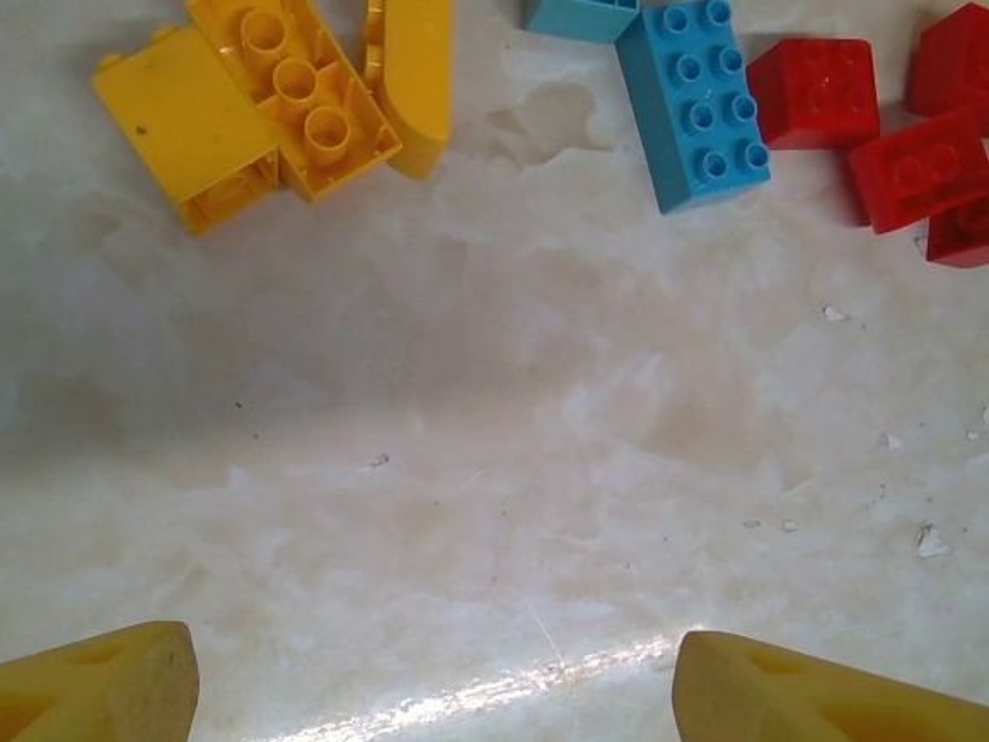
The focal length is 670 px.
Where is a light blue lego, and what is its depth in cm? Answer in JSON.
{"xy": [694, 110], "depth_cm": 21.4}
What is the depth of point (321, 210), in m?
0.212
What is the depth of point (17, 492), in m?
0.192
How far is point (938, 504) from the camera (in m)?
0.258
